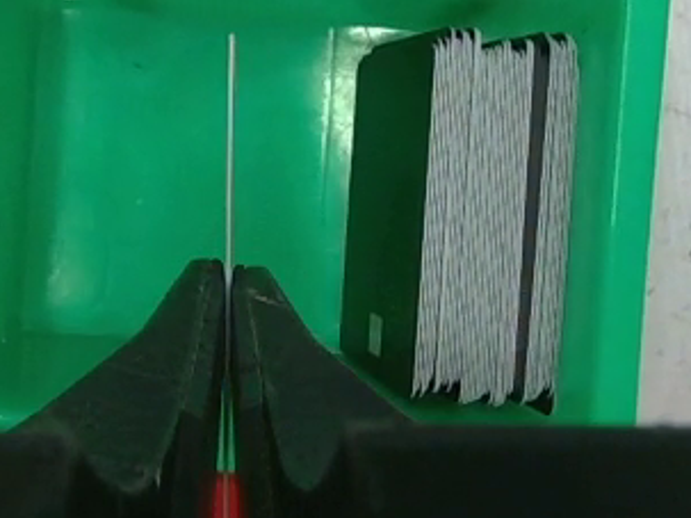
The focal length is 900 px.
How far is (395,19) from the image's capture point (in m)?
0.234

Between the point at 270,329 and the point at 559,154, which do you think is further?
the point at 559,154

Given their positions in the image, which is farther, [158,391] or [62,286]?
[62,286]

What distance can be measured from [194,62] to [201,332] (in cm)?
16.3

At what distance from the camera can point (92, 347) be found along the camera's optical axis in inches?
10.00

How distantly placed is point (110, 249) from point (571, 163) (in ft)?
0.440

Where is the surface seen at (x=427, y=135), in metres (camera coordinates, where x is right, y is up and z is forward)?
(0.019, 0.029, 0.214)

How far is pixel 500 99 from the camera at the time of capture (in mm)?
213

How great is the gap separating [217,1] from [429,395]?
113 mm

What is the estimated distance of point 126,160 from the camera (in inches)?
10.27

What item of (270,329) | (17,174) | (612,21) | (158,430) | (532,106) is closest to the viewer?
(158,430)

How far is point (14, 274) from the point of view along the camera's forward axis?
0.252m

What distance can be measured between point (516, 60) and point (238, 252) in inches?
3.97

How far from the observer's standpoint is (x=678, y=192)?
275 mm

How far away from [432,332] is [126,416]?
0.461 feet

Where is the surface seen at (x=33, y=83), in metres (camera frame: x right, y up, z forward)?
(-0.091, 0.051, 0.251)

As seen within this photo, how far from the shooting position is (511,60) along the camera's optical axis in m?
0.212

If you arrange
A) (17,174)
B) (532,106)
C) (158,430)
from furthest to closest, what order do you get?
(17,174)
(532,106)
(158,430)

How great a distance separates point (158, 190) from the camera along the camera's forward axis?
263 millimetres

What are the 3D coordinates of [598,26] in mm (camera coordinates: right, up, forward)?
(54, 50, 197)

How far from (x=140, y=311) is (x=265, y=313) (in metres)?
0.156

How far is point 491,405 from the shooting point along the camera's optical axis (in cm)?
22.1

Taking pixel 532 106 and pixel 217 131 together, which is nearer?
pixel 532 106
